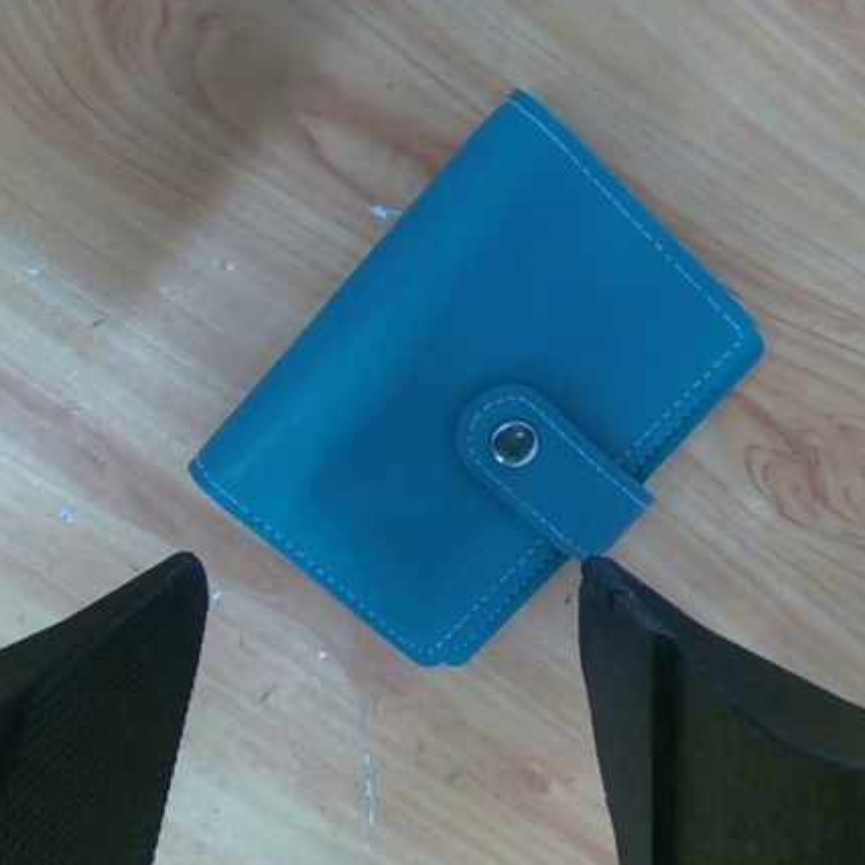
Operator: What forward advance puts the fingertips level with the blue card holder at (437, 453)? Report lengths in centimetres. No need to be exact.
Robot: about 4 cm
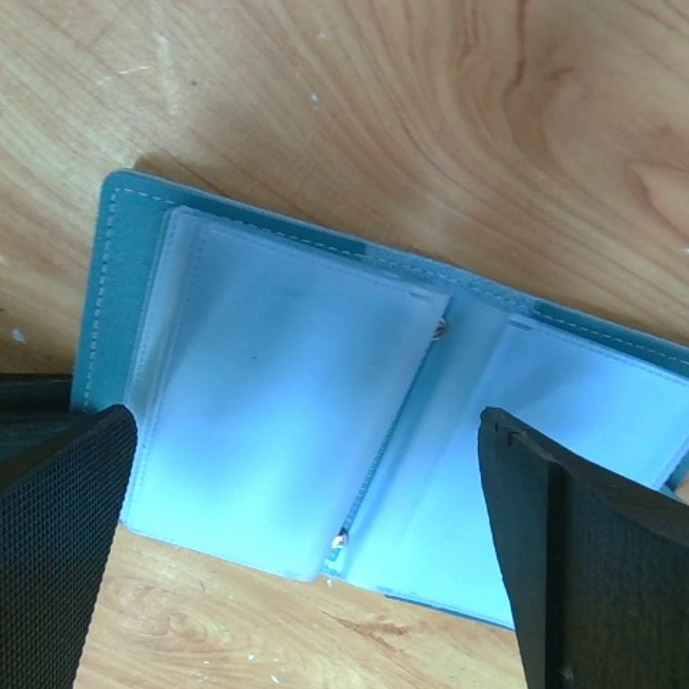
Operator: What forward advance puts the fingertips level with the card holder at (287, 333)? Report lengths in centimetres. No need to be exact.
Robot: about 1 cm
